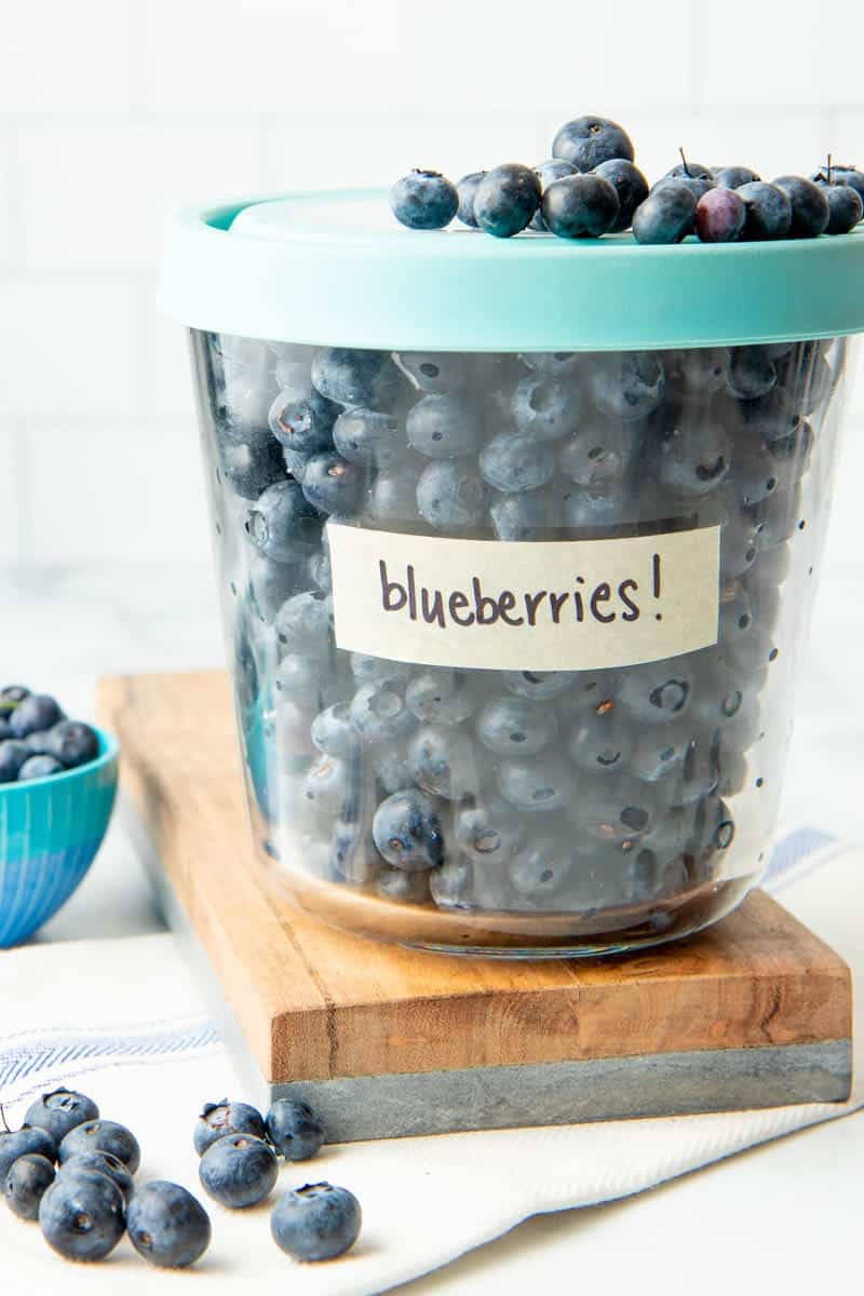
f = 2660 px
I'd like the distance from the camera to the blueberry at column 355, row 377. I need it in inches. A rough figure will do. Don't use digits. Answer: nineteen inches
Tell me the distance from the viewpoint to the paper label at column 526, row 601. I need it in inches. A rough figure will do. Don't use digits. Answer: nineteen inches
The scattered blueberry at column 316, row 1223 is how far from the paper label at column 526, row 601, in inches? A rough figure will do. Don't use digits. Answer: five inches
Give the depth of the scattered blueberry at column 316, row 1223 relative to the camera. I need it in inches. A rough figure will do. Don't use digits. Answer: eighteen inches
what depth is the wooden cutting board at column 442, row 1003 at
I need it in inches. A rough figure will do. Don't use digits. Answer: twenty inches
